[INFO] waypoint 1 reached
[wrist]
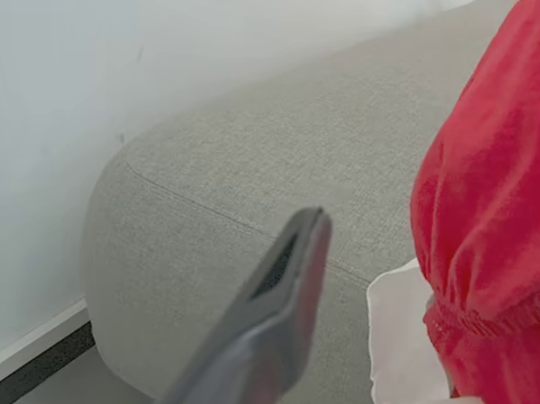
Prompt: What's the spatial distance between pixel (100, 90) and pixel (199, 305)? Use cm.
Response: About 30 cm.

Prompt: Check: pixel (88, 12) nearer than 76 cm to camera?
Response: Yes.

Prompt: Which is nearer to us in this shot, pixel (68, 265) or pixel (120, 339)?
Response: Pixel (120, 339).

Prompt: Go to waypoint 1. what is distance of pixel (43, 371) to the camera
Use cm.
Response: About 72 cm.

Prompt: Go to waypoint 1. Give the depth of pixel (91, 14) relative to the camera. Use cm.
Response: About 61 cm.

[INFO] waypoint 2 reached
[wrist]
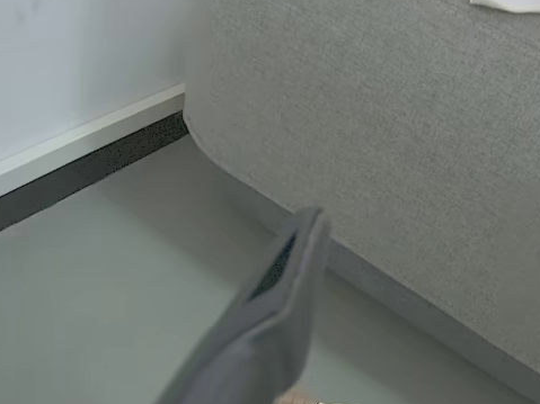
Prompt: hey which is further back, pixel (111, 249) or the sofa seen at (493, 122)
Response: Pixel (111, 249).

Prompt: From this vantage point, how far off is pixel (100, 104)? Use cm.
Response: About 60 cm.

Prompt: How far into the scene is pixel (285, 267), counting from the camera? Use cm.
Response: About 10 cm.

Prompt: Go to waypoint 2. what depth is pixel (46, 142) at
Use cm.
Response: About 58 cm.

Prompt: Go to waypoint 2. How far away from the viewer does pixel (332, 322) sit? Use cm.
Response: About 54 cm.

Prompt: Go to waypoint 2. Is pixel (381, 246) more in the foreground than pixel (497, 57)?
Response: No.

